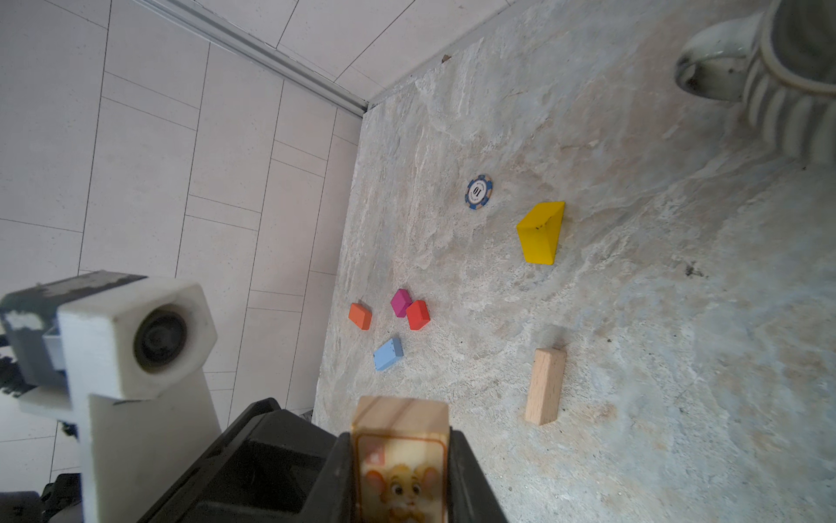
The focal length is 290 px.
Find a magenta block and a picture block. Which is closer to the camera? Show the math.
Magenta block: at (401, 302), depth ~ 44.8 cm
Picture block: at (401, 456), depth ~ 8.2 cm
Depths: 8.2 < 44.8
Closer to the camera: picture block
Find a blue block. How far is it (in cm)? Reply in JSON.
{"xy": [388, 354], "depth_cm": 45.9}
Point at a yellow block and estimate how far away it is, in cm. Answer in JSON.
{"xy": [540, 233], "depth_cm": 27.3}
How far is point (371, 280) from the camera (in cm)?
55.3
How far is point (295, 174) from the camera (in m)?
0.663
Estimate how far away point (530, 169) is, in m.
0.316
